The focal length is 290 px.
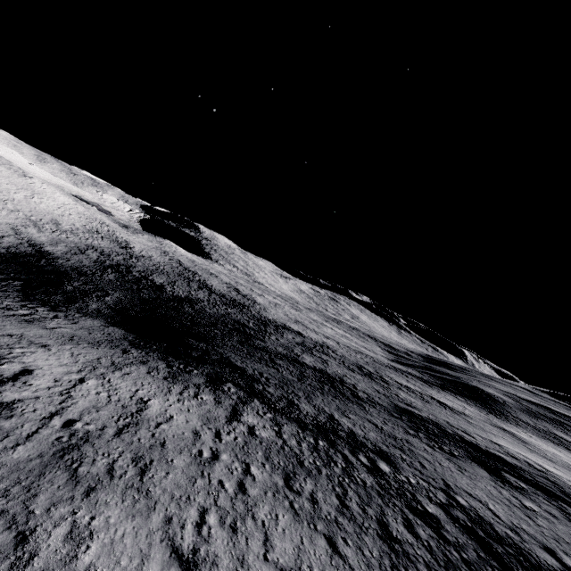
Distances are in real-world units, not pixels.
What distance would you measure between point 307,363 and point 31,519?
3675 cm

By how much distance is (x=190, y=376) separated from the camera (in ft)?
80.7

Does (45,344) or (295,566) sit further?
(45,344)

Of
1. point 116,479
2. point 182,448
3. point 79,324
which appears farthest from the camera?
point 79,324

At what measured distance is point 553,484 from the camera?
79.6 ft

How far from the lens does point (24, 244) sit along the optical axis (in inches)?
2336

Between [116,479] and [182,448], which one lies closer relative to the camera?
[116,479]

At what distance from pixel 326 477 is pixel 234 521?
262 inches

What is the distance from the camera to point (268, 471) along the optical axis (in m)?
14.0

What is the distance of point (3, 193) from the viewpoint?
71875mm

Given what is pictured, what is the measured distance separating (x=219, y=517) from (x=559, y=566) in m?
16.6

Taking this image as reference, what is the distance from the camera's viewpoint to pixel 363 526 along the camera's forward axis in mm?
12297

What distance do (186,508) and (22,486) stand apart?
502 cm

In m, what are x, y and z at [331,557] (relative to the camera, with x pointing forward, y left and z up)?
(10.13, -1.63, -9.64)

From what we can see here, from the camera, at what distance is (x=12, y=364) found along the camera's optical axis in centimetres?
1675

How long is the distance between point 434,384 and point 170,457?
65.9 m

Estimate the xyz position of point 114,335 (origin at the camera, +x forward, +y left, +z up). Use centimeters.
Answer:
(3195, 1912, -564)

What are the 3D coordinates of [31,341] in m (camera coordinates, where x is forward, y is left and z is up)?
(22.14, 19.68, -4.32)

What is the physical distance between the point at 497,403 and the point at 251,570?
3049 inches

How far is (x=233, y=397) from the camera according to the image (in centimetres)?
2233

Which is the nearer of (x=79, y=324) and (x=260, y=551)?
(x=260, y=551)

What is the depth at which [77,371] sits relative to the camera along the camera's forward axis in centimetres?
1870

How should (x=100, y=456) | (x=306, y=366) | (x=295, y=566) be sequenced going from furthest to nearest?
(x=306, y=366)
(x=100, y=456)
(x=295, y=566)
